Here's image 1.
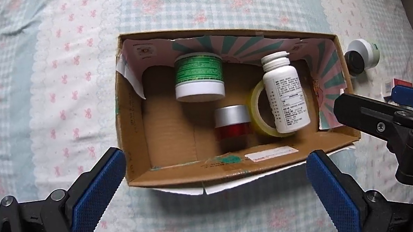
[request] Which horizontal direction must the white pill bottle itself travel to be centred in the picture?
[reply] Left
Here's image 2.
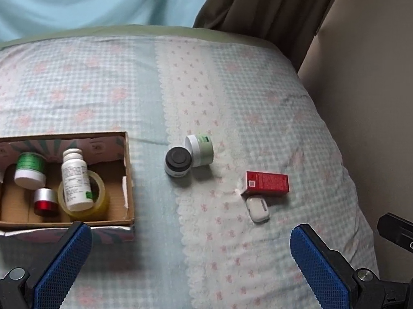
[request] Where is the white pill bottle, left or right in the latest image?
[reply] Left
